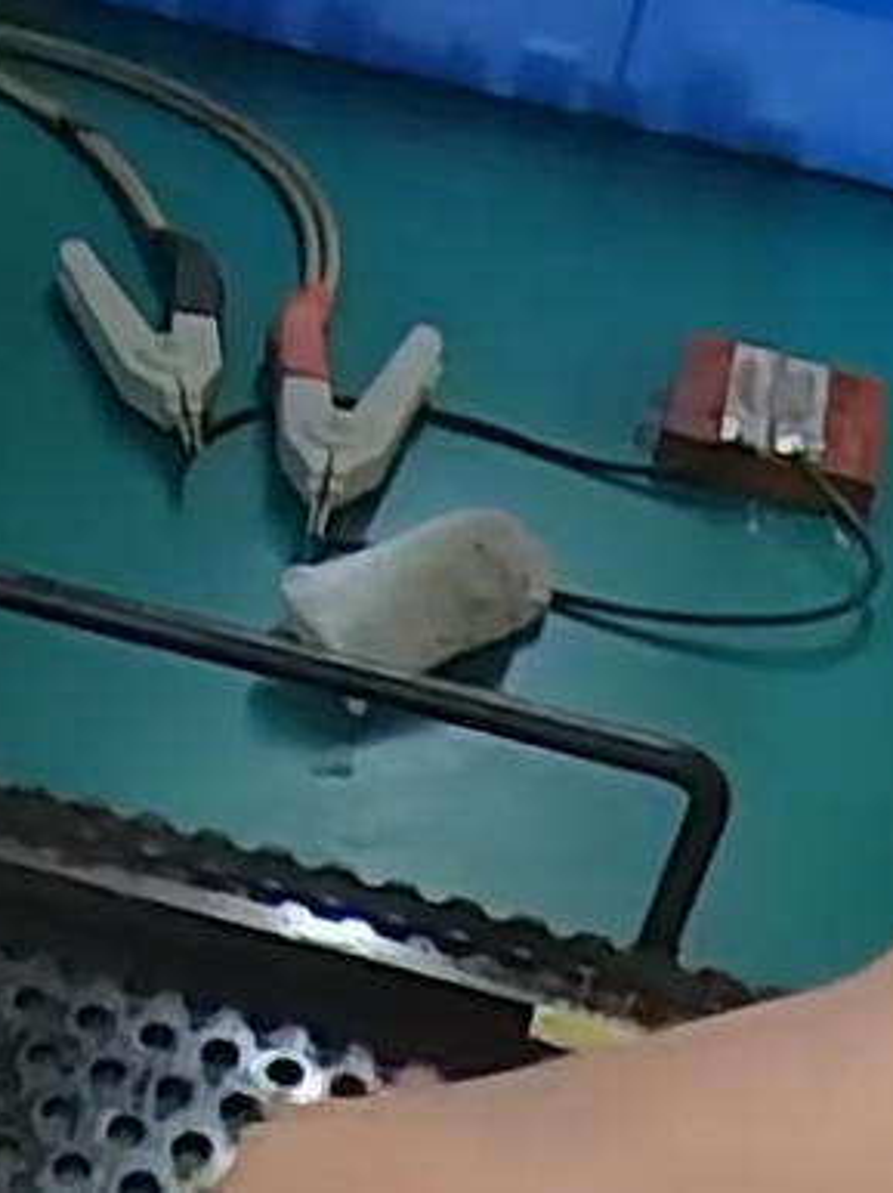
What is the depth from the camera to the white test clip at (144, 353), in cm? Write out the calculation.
Opposite edges: (57, 292), (223, 365)
Actual size parallel to the image plane ≈ 4.2 cm
Size in the image = √((223 − 57)² + (365 − 292)²) = 181 px
Focal length ≈ 2030 px
Distance = focal length × actual size / size in the image = 2030 × 4.2 / 181 = 47.1 cm
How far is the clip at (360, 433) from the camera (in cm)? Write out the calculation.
Opposite edges: (318, 284), (318, 537)
Actual size parallel to the image plane ≈ 5.6 cm
Size in the image = 537 − 284 = 253 px
Distance = focal length × actual size / size in the image = 2030 × 5.6 / 253 = 44.9 cm
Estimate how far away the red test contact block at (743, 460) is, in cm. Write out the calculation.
Opposite edges: (664, 398), (882, 457)
Actual size parallel to the image plane ≈ 5.2 cm
Size in the image = √((882 − 664)² + (457 − 398)²) = 226 px
Distance = focal length × actual size / size in the image = 2030 × 5.2 / 226 = 46.7 cm
